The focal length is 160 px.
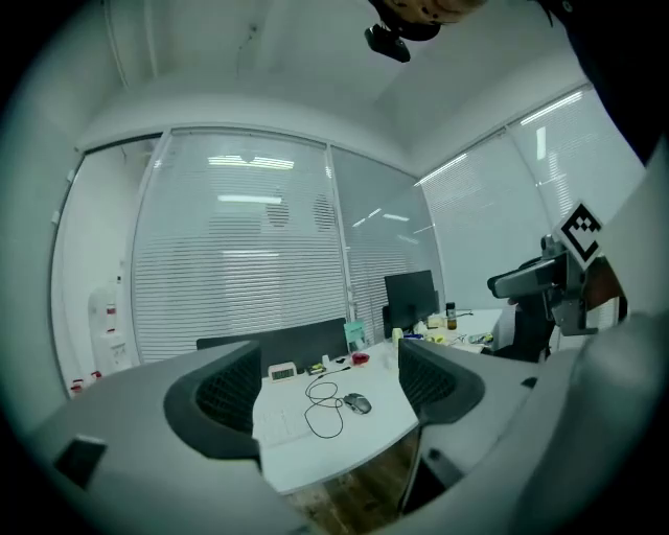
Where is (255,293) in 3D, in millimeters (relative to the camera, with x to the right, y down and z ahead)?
(-443, 147, 821)

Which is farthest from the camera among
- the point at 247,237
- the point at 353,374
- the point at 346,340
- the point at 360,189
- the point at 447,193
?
the point at 447,193

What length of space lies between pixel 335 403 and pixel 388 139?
8.492 ft

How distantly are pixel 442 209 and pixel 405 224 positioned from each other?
0.690m

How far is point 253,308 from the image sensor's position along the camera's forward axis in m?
0.802

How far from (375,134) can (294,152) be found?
1.193 metres

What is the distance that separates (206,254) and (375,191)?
56.36 inches

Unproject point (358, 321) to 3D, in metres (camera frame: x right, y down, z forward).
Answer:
(0.158, 0.374, 1.042)

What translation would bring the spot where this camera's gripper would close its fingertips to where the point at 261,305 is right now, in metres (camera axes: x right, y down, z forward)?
(-0.418, 0.164, 0.716)

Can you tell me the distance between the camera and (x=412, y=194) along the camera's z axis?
168.5cm

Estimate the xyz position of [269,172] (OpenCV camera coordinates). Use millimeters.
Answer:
(-453, -650, 949)

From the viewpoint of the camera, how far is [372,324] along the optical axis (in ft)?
3.702

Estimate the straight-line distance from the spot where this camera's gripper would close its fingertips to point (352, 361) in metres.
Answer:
0.894

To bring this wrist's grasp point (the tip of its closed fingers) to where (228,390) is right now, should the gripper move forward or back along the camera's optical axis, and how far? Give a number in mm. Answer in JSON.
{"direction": "back", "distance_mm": 61}

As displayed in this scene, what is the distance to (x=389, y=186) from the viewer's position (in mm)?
1504

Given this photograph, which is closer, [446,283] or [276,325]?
[276,325]

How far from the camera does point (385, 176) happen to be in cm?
150.3

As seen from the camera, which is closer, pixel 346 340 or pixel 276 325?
pixel 276 325

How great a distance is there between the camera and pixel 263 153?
3.105 feet

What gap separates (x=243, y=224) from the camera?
83.7cm

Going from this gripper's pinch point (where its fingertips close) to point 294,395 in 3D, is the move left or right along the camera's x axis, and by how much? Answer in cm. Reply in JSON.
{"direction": "left", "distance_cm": 18.6}

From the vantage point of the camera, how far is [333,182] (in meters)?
1.167

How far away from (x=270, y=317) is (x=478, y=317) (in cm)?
179.9

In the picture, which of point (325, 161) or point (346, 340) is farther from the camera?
point (325, 161)

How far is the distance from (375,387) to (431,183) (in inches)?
89.11

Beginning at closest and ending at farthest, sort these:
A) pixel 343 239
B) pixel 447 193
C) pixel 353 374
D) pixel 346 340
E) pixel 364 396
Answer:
pixel 364 396
pixel 353 374
pixel 346 340
pixel 343 239
pixel 447 193

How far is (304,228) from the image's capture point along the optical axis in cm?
101.6
